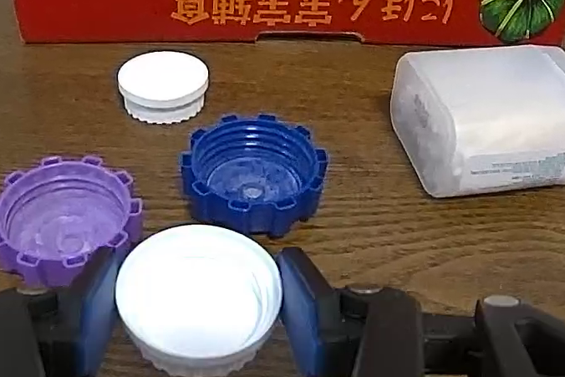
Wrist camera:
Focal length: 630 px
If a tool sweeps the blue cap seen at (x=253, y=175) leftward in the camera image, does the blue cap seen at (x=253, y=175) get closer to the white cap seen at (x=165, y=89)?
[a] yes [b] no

a

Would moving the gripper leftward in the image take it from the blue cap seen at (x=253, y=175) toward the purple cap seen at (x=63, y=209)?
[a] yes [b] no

a

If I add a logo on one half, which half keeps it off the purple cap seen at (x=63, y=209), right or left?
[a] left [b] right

b

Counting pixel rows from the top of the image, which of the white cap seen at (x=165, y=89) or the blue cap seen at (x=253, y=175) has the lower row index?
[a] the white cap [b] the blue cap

a

